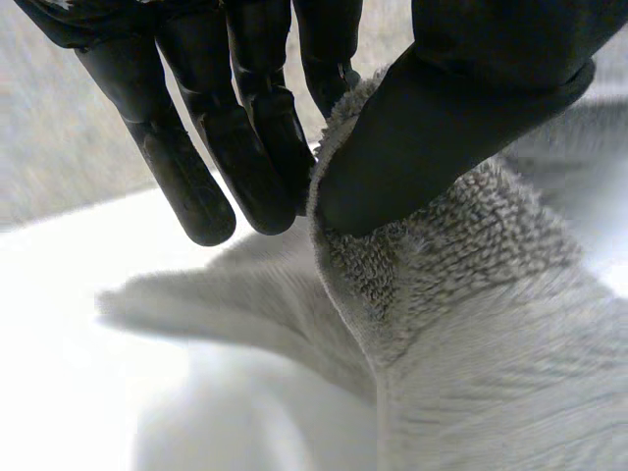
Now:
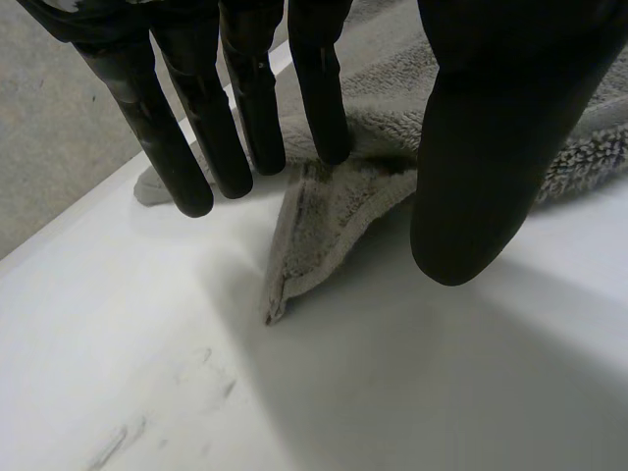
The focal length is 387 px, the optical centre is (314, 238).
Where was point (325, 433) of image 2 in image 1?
out of view
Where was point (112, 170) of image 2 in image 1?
[74, 208]
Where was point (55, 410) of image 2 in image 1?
out of view
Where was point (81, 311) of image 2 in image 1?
out of view
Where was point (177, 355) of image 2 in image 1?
out of view
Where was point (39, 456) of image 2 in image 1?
out of view
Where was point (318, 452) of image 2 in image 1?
out of view
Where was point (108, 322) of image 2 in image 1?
out of view
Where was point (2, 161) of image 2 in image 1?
out of view
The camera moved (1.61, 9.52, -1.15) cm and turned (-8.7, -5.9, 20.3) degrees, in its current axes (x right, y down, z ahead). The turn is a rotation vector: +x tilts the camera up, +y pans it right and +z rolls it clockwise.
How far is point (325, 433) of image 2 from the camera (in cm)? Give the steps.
Same point in image 1: out of view, so can't triangulate
Depth ≈ 10.5 cm
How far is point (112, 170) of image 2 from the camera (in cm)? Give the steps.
Same point in image 1: (74, 208)
Lens distortion: small
Without the rotation = (74, 208) rotated by (8.7, 5.9, -20.3) degrees = (118, 228)
Shift in y = 228 - 170 = 58 px
Pixels from centre = 228 - 238 = -10 px
Depth = (focal length · move down - pixels from centre · move ahead) / shift = (387 · 9.52 - (-10) · (-1.15)) / 58 = (3684.24 - 11.5) / 58 = 3672.74 / 58 = 63.3 cm
